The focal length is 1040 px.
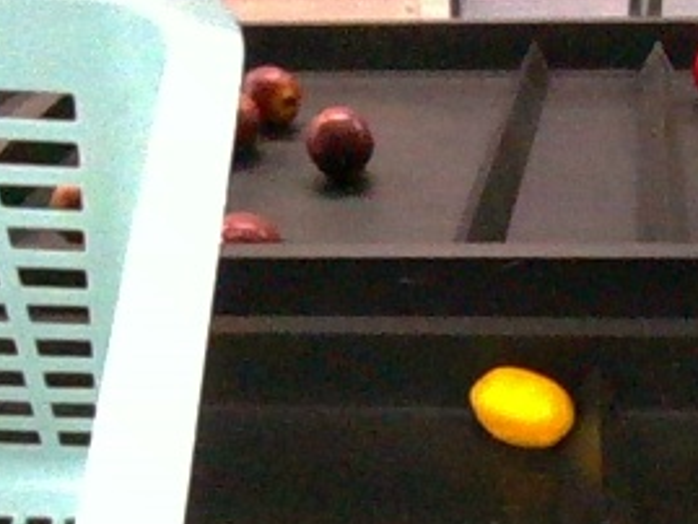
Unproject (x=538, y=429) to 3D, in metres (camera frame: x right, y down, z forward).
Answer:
(0.134, 0.118, 0.716)

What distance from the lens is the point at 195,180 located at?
0.753ft

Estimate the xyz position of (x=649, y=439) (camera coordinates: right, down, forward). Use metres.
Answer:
(0.220, 0.129, 0.732)

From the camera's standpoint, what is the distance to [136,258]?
22.0 centimetres

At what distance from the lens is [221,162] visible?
0.763 feet

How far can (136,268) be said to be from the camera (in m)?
0.219

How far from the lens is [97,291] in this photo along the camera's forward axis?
1.090ft

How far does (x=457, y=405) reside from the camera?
2.513 feet

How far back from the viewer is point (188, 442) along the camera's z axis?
197 mm

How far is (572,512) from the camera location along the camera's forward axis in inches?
26.44

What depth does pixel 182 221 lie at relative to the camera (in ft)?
0.737
